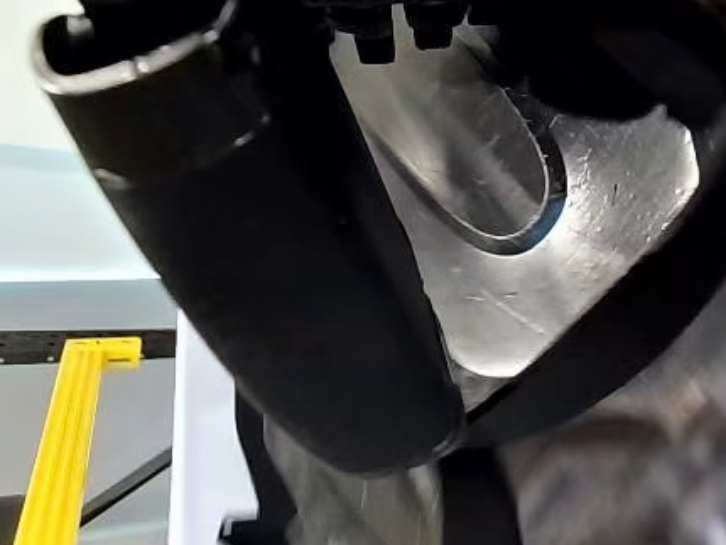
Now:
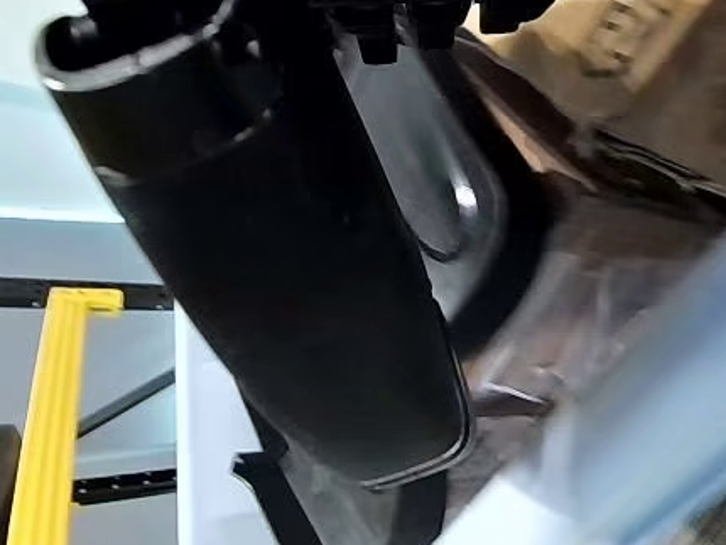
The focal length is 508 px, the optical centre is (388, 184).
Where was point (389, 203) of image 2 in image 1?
on the gripper
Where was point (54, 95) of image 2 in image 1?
on the gripper
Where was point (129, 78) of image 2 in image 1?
on the gripper
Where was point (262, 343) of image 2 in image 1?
on the gripper
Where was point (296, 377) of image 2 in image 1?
on the gripper
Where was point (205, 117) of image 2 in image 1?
on the gripper
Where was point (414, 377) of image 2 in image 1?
on the gripper
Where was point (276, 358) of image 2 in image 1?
on the gripper
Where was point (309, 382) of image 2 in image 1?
on the gripper
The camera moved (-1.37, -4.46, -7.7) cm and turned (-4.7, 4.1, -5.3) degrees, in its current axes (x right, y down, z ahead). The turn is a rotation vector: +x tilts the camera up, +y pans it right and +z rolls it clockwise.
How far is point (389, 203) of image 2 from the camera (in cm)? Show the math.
Same point in image 1: it moves with the camera, so can't triangulate
Depth by eye ≈ 7.7 cm
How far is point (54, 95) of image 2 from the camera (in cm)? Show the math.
Same point in image 1: it moves with the camera, so can't triangulate
Depth by eye ≈ 5.2 cm
